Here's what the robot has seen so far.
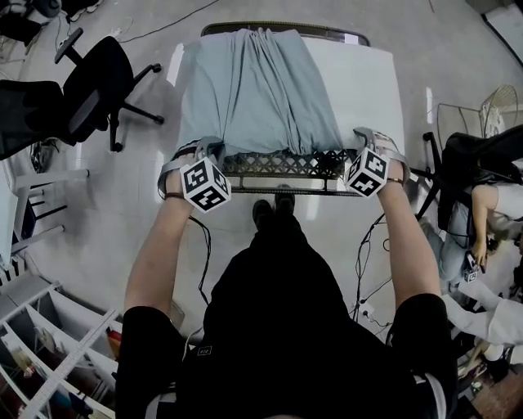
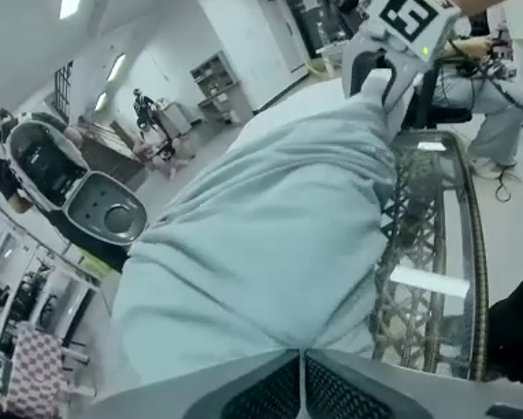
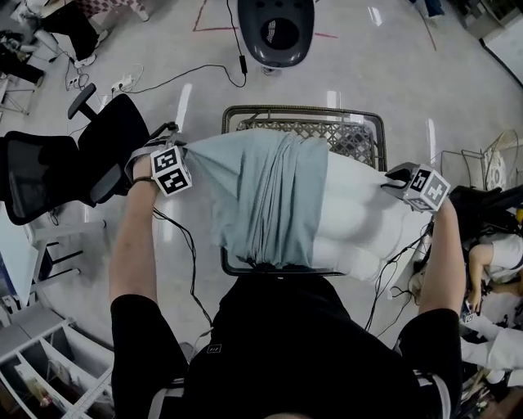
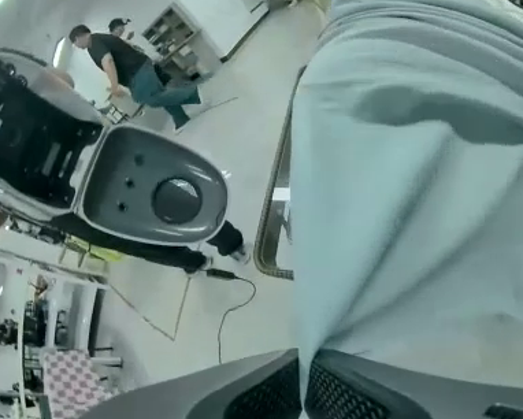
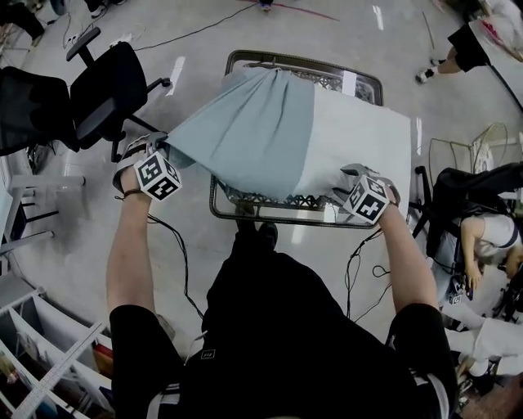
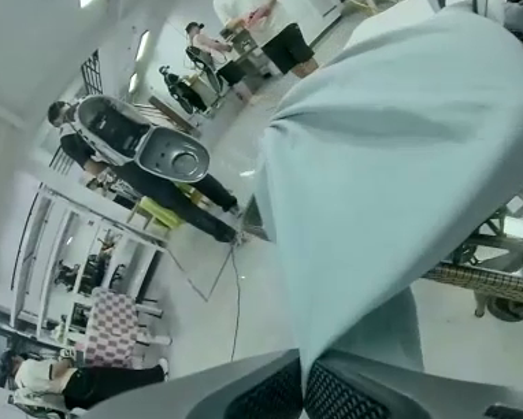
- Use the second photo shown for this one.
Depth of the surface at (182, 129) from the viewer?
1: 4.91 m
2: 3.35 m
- 1
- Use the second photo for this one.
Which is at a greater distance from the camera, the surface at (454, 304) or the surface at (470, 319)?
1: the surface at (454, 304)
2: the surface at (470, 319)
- 1
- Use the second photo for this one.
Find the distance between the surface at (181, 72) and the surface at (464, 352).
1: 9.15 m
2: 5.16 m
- 2
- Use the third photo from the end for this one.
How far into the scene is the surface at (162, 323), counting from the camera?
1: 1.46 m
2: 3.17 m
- 1
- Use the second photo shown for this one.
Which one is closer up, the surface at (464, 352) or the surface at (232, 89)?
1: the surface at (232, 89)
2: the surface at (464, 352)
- 2
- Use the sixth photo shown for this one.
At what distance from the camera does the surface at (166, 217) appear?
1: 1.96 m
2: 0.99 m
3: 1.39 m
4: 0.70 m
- 1
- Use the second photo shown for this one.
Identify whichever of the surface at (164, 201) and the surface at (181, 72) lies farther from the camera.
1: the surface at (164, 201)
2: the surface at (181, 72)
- 2
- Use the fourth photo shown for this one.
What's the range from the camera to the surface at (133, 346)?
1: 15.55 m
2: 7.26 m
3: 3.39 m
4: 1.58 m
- 4
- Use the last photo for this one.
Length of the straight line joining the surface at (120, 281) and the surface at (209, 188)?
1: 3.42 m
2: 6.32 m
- 1
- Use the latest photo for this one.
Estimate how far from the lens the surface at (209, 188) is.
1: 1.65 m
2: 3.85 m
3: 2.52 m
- 1
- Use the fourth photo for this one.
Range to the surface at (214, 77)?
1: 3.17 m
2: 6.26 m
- 1
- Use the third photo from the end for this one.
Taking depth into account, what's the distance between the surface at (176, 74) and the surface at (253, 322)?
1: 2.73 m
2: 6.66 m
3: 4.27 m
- 3
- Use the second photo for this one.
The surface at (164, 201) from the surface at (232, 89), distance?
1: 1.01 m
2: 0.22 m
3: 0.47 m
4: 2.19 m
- 4
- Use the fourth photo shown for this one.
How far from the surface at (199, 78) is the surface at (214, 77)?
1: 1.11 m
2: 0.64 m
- 2
